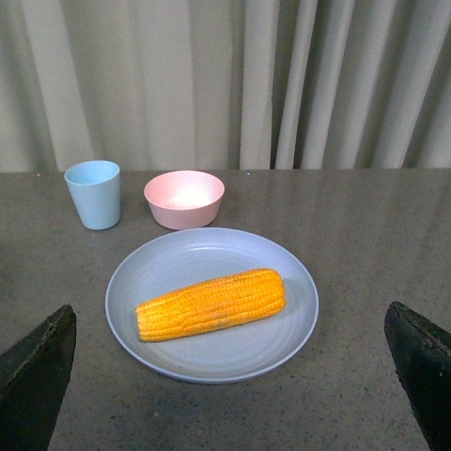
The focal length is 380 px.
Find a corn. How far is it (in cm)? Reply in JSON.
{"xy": [209, 303], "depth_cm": 36.2}
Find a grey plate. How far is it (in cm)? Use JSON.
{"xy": [208, 249], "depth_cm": 49.0}
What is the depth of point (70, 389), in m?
0.34
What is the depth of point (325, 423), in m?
0.31
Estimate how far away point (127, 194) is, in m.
0.65
